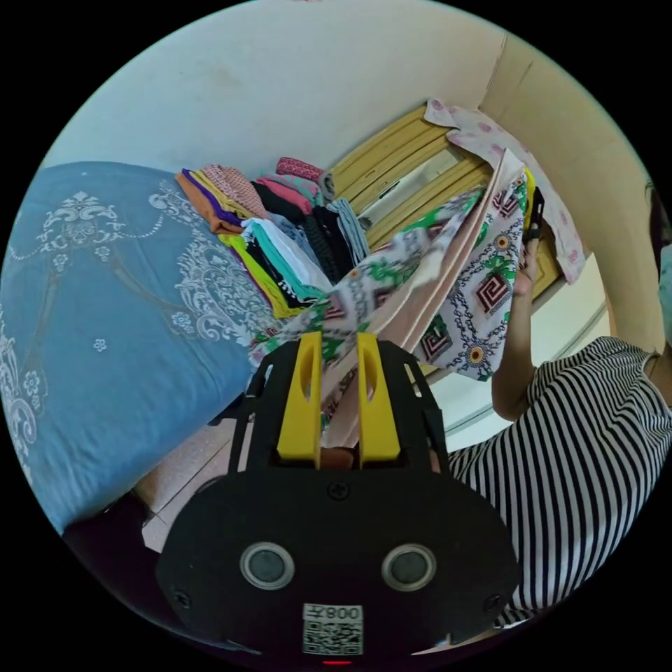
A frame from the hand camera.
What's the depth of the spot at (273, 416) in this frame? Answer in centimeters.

It's roughly 7.2 cm from the lens.

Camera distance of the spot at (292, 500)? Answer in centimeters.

4.4 cm.

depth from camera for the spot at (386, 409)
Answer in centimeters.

About 7.6 cm from the camera.

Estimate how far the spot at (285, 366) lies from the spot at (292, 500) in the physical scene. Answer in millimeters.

The distance is about 61 mm.

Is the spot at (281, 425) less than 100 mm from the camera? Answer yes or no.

Yes.

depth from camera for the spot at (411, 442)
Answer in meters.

0.064 m from the camera.

